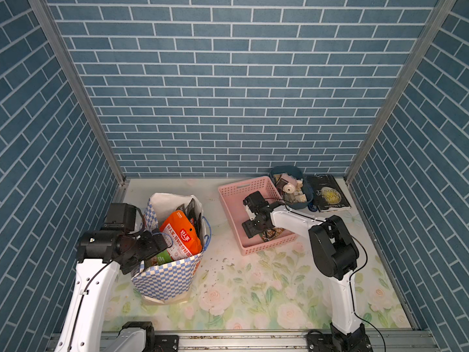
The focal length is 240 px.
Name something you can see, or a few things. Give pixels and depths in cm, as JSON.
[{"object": "black book with yellow picture", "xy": [327, 195], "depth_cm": 114.5}, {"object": "pink paper roll", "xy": [289, 189], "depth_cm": 110.6}]
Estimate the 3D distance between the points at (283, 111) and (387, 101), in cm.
40.2
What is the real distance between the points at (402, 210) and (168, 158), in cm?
102.2
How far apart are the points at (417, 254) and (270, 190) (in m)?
0.593
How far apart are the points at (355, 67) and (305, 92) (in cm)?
18.3
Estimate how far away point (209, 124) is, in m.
1.036
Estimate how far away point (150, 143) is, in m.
1.119
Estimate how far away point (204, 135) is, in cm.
107.8
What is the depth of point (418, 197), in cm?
83.0
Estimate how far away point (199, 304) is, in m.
0.842
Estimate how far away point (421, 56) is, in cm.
81.0
